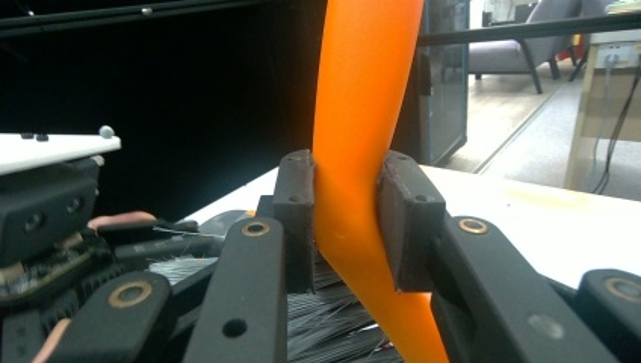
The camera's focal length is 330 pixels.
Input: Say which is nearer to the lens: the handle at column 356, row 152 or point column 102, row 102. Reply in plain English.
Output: Of the handle at column 356, row 152 and point column 102, row 102, the one in front from the camera's view is the handle at column 356, row 152.
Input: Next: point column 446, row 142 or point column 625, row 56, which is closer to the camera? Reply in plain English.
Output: Comparing how far point column 446, row 142 and point column 625, row 56 are from the camera, the nearer is point column 625, row 56.
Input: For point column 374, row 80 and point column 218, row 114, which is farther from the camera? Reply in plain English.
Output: Of point column 374, row 80 and point column 218, row 114, the one with the larger depth is point column 218, row 114.
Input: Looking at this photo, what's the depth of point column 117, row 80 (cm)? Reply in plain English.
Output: Seen from the camera, point column 117, row 80 lies at a depth of 92.5 centimeters.
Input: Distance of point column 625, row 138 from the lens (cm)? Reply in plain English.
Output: Measured from the camera, point column 625, row 138 is 119.3 centimeters away.
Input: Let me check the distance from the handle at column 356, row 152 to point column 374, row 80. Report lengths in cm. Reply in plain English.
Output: The estimated distance from point column 374, row 80 to the handle at column 356, row 152 is 1.9 centimeters.
